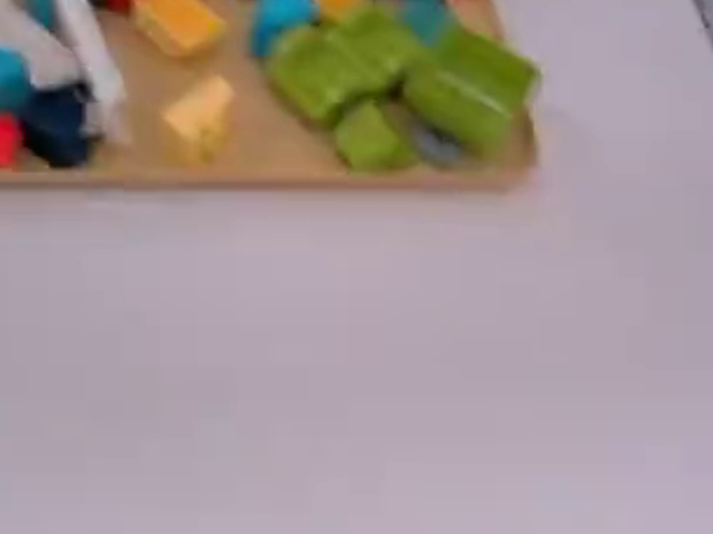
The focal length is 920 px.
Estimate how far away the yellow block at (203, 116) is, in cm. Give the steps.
Actual size: about 3.6 cm
Edges: (190, 89), (220, 150)
Size in the image = sqrt((220 - 190)^2 + (150 - 89)^2) = 68 px
Distance = focal length * actual size / size in the image = 920 * 3.6 / 68 = 48.7 cm
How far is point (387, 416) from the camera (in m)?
0.461
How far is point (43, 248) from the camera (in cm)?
47.4
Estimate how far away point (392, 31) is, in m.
0.557
